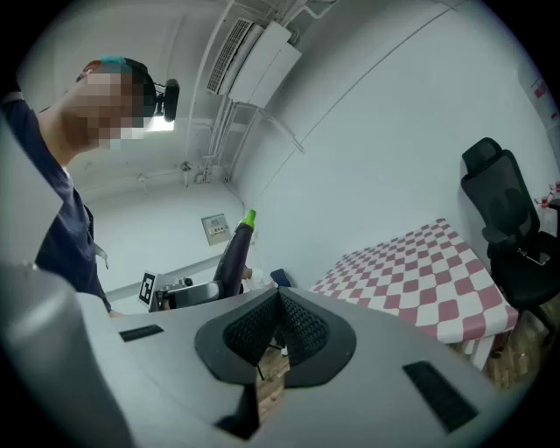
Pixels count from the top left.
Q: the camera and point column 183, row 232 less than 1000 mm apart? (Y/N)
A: N
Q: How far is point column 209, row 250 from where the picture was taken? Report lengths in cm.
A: Around 187.9 cm
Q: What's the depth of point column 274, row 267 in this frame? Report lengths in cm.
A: Around 224.4 cm
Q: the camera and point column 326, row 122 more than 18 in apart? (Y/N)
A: Y
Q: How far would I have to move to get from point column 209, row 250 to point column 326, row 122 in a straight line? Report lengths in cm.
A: Around 222.4 cm
